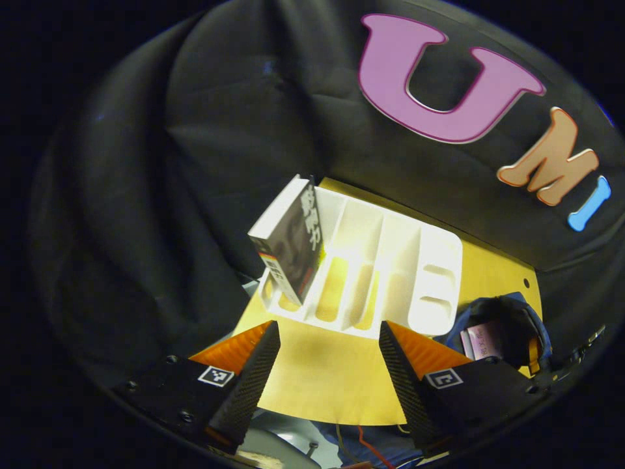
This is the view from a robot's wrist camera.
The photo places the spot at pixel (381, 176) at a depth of fifty-three centimetres.
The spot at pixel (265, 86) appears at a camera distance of thirty-three centimetres.
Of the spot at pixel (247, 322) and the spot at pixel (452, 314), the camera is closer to the spot at pixel (452, 314).
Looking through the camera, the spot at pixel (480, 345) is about thirty-two centimetres away.
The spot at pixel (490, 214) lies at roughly forty-five centimetres from the camera.
